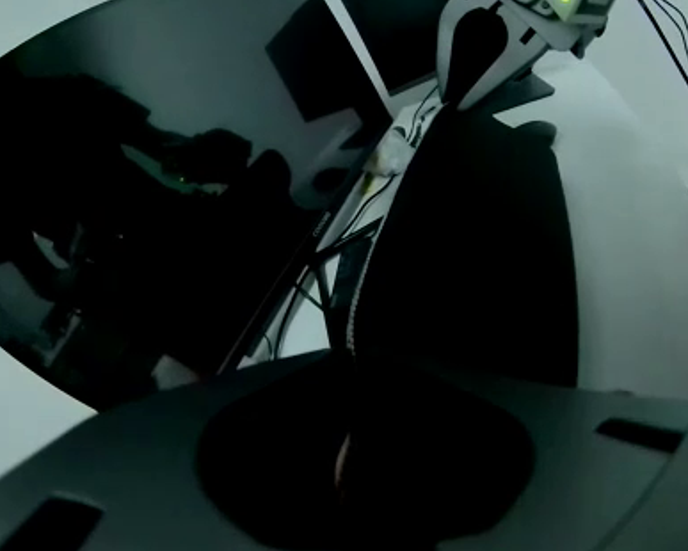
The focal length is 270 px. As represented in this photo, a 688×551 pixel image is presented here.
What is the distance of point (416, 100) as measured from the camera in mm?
745

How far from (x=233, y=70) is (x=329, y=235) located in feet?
1.08

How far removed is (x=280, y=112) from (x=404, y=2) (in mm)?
443

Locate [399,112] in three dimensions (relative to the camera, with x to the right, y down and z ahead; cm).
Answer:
(18.6, -54.0, 77.5)

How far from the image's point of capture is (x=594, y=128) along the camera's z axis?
319 millimetres

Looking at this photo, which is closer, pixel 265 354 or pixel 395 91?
pixel 265 354

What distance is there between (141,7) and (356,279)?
421 mm

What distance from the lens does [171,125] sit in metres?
0.20

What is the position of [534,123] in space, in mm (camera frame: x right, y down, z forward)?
(349, -262, 369)

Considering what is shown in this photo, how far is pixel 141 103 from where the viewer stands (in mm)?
177

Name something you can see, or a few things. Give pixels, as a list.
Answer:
- dark mat (475,247)

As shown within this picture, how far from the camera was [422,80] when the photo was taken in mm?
517

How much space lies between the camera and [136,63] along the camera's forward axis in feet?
0.53

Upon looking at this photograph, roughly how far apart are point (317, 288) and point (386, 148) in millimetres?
328

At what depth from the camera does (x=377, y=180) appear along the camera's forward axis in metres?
0.57

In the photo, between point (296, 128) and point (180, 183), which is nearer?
point (180, 183)

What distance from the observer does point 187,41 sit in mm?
190

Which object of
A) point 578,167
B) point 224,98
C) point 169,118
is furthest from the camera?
point 578,167
